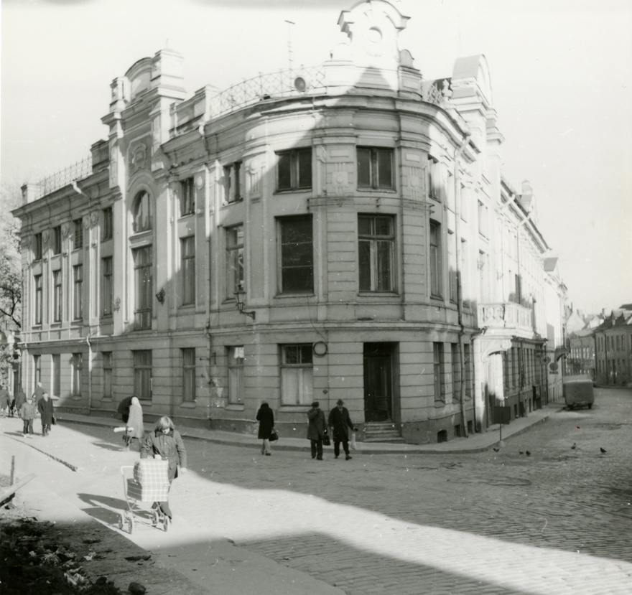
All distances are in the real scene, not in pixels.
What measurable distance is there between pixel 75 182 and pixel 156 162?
25.8 ft

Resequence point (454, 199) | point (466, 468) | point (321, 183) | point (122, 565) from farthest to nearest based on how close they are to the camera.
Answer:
1. point (454, 199)
2. point (321, 183)
3. point (466, 468)
4. point (122, 565)

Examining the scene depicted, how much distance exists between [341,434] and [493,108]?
20.6 meters

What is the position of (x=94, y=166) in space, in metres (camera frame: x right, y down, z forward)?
(-11.05, -6.52, 36.06)

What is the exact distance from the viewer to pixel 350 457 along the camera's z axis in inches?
787

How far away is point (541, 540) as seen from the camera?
1034cm

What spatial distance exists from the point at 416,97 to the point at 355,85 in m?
2.20

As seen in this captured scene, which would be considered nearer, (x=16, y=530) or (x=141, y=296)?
(x=16, y=530)

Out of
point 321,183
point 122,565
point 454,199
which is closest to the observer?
point 122,565

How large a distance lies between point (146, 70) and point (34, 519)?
24.1 meters

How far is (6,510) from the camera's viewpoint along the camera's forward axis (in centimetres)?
1223

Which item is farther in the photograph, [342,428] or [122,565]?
[342,428]

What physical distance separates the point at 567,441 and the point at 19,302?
111ft

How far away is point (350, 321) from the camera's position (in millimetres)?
23578

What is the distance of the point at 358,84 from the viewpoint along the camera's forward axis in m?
24.2

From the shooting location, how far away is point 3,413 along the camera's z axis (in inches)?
1390

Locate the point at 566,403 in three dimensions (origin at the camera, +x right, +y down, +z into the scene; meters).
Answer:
(17.65, 7.44, 50.97)

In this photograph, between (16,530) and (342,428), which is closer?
(16,530)

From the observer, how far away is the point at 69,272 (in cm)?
3850

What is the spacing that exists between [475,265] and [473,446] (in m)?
10.3

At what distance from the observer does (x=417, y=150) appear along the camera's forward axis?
24797 millimetres

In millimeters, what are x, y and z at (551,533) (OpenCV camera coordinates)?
(3534, 3540, 10828)

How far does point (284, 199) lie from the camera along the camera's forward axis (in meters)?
24.7
